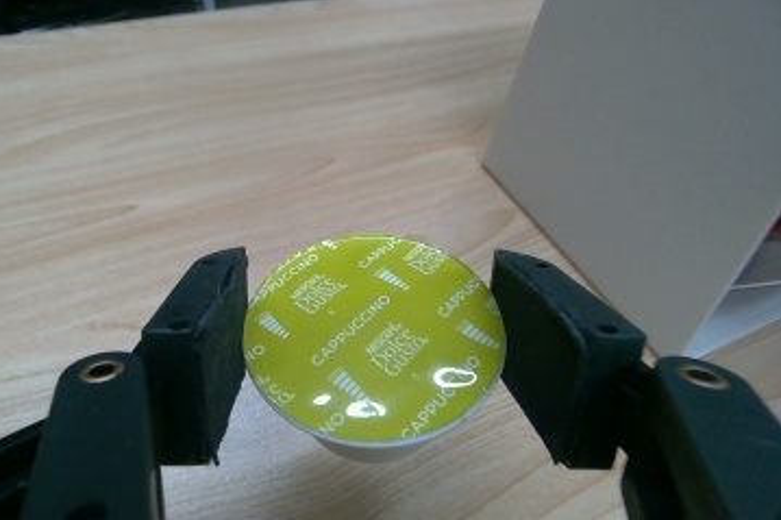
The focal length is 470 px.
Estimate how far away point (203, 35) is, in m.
0.31
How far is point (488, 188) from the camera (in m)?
0.23
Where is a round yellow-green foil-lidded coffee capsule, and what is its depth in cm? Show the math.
Location: (375, 329)
Edges: (264, 396), (486, 285)
Apparent size = √((486 - 264)² + (396 - 285)²) = 248 px
Actual size ≈ 4.8 cm
Distance = focal length · actual size / apparent size = 470 · 4.8 / 248 = 9.1 cm
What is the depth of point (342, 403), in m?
0.08
